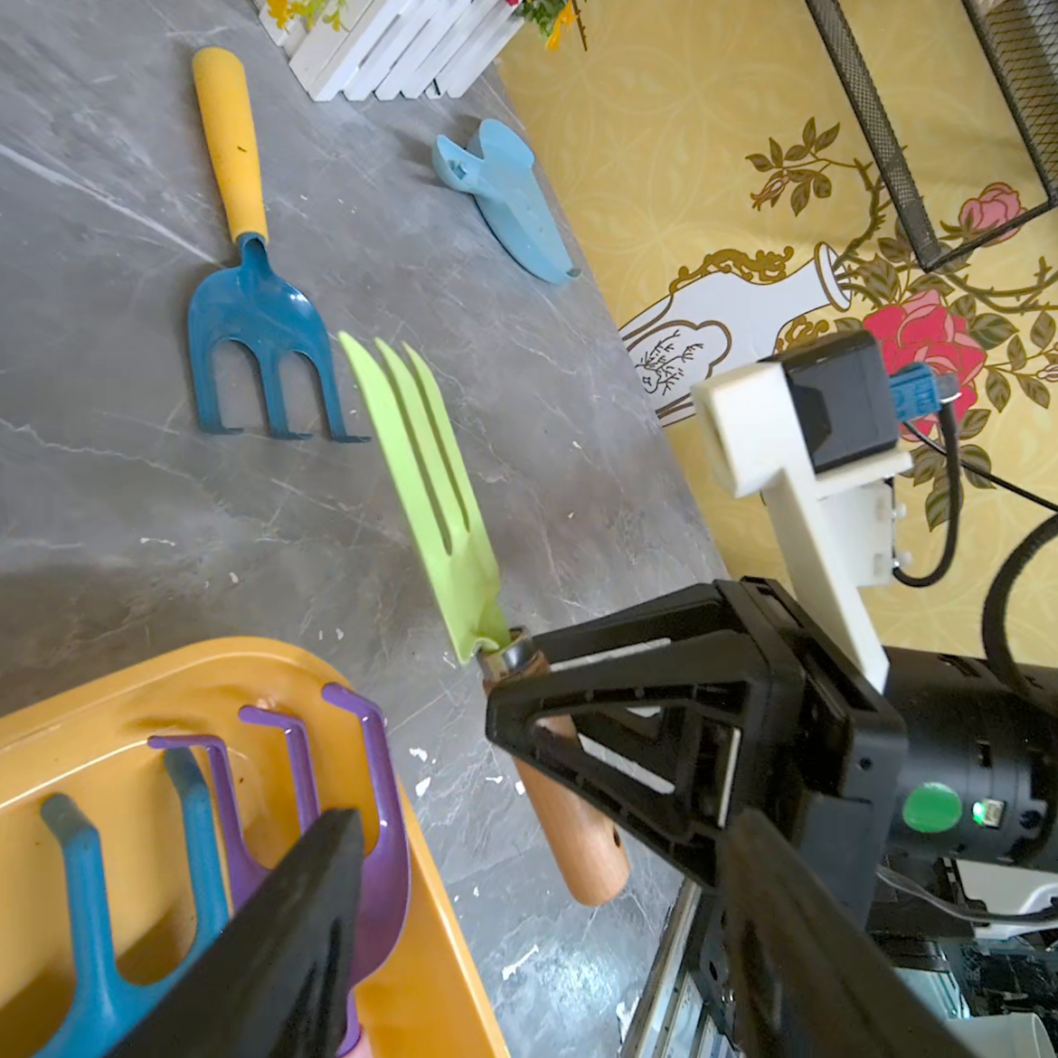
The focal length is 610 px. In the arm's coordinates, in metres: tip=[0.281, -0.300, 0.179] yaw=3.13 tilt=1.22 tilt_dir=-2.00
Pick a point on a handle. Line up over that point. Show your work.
Handle: at (221, 85)
Where the gripper would land: (129, 877)
Gap right in the image ≈ -0.070 m (as if seen from straight overhead; perspective puts the point's pixel right of the landing spot)
Gap up in the image ≈ 0.331 m
Image right, in the arm's axes = (cos(yaw), sin(yaw)) = (cos(3.13), sin(3.13)) = (-1.000, 0.012)
Image up, in the arm's axes = (-sin(yaw), cos(yaw)) = (-0.012, -1.000)
Move = gap right × image right + gap up × image up = -0.070 × (-1.000, 0.012) + 0.331 × (-0.012, -1.000) = (0.066, -0.332) m
Target = tip + move = (0.281, -0.300) + (0.066, -0.332) = (0.347, -0.632) m
Distance to move = √(0.066² + (-0.332)²) = 0.338 m
Lined up to begin with (within 0.02 m)? 0.338 ≥ 0.02, so no
